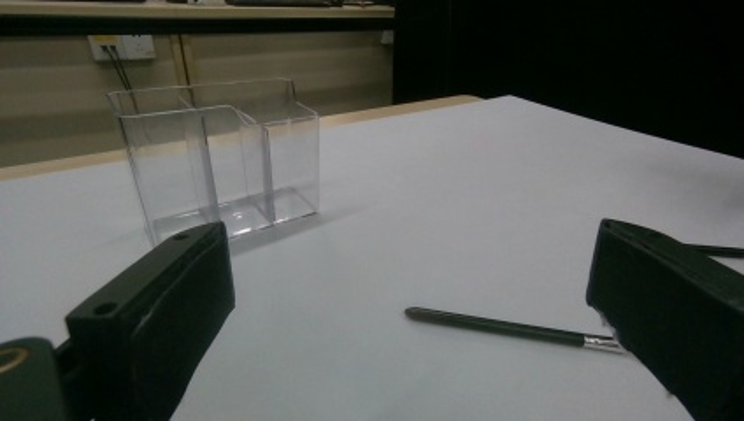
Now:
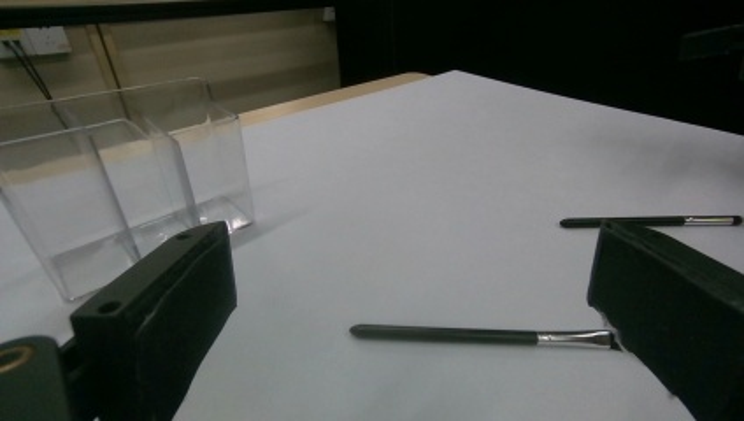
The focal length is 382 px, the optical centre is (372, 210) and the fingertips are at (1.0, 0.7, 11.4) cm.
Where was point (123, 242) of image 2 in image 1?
[209, 216]
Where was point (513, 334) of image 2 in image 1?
[560, 333]
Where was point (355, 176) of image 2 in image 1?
[411, 181]
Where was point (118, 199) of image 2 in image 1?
[213, 176]
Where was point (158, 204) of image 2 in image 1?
[235, 188]
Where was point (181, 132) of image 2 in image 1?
[272, 124]
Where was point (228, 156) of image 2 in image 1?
[305, 150]
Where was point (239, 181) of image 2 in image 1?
[310, 175]
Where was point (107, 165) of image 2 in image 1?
[210, 145]
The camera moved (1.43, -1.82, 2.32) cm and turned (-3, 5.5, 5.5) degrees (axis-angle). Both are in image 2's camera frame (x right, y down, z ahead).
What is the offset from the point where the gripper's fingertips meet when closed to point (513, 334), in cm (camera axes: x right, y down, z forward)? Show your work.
Same point in image 1: (560, 333)
Lens distortion: small
Corrected for the turn = (560, 333) rotated by (3, -5.5, -5.5) degrees = (523, 291)
Shift in y = 291 − 334 = -43 px
Pixels from centre = 291 − 210 = 81 px
Depth = (focal length × move down − pixels from centre × move ahead) ÷ shift = (382 × (-1.82) − 81 × 2.32) ÷ (-43) = (-695.24 − 187.92) ÷ (-43) = -883.16 ÷ (-43) = 20.5 cm
Right of the camera = (x − centre x) × depth ÷ focal length = (513 − 372) × 20.5 ÷ 382 = 7.6 cm
Down from the camera = (y − centre y) × depth ÷ focal length = (334 − 210) × 20.5 ÷ 382 = 6.7 cm
From the fingertips = (right, down, depth) − fingertips = (7.6, 6.7, 20.5) − (1.0, 0.7, 11.4) = (6.6, 6.0, 9.1) cm
Is that point where the fingertips would close? no
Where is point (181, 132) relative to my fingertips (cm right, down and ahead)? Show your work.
Same point in image 1: (272, 124)
Lens distortion: small
Corrected for the turn = (272, 124) rotated by (3, -5.5, -5.5) degrees = (221, 112)
Shift in x = 221 − 181 = 40 px
Pixels from centre = 221 − 372 = -151 px
Depth = (focal length × move right − pixels from centre × move ahead) ÷ shift = (382 × 1.43 − (-151) × 2.32) ÷ 40 = (546.26 − (-350.32)) ÷ 40 = 896.58 ÷ 40 = 22.4 cm
Right of the camera = (x − centre x) × depth ÷ focal length = (181 − 372) × 22.4 ÷ 382 = -11.2 cm
Down from the camera = (y − centre y) × depth ÷ focal length = (132 − 210) × 22.4 ÷ 382 = -4.6 cm
From the fingertips = (right, down, depth) − fingertips = (-11.2, -4.6, 22.4) − (1.0, 0.7, 11.4) = (-12.2, -5.3, 11.0) cm
Is that point where the fingertips would close? no
